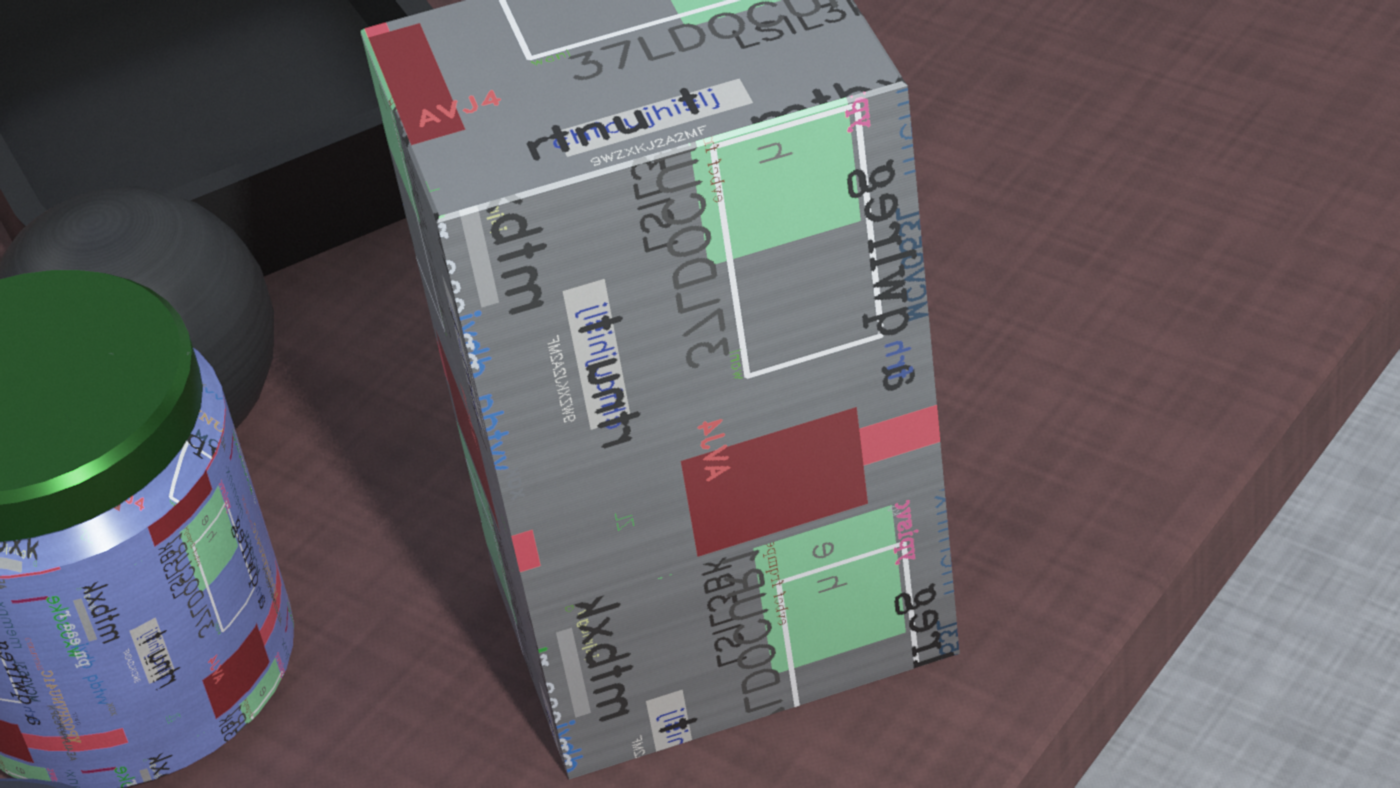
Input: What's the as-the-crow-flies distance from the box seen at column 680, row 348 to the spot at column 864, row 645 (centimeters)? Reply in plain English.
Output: Straight-line distance, the box seen at column 680, row 348 to the spot at column 864, row 645: 10.9 centimeters.
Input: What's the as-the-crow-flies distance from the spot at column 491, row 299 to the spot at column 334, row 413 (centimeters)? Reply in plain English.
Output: Straight-line distance, the spot at column 491, row 299 to the spot at column 334, row 413: 20.9 centimeters.
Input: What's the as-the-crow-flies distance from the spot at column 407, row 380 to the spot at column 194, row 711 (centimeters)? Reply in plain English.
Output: Straight-line distance, the spot at column 407, row 380 to the spot at column 194, row 711: 13.7 centimeters.
